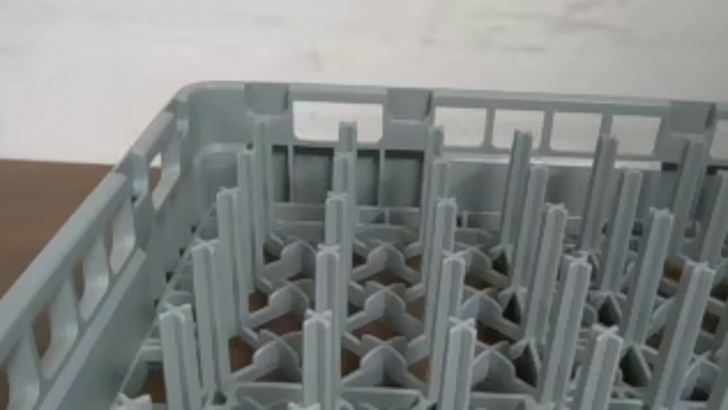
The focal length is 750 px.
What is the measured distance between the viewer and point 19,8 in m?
0.60

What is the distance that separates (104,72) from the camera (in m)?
0.61

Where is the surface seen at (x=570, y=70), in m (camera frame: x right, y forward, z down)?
(0.161, 0.592, -0.104)

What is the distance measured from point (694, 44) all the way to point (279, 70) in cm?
32.0

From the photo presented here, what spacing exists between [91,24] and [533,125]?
1.166 feet

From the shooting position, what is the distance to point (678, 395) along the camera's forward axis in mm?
356

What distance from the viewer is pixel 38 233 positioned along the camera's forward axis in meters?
0.53

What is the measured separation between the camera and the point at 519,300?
0.45m

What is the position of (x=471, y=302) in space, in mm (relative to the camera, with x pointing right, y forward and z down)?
(63, 434, 58)

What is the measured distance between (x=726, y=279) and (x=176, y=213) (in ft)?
1.14

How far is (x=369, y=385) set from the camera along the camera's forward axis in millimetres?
370

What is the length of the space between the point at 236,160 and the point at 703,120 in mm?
317

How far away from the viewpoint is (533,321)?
410mm

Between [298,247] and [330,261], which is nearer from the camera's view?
[330,261]

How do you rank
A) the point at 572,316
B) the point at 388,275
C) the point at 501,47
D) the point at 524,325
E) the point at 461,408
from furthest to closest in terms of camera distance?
the point at 501,47, the point at 388,275, the point at 524,325, the point at 572,316, the point at 461,408

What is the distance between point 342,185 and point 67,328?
9.59 inches

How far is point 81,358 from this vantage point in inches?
12.22

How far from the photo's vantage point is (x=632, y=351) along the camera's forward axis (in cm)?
39.5

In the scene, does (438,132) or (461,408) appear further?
(438,132)

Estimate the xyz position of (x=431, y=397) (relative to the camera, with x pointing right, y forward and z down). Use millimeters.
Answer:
(33, 353, 93)

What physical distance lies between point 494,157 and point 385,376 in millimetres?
208

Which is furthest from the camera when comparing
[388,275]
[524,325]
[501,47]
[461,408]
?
[501,47]

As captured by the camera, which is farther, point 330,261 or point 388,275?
point 388,275
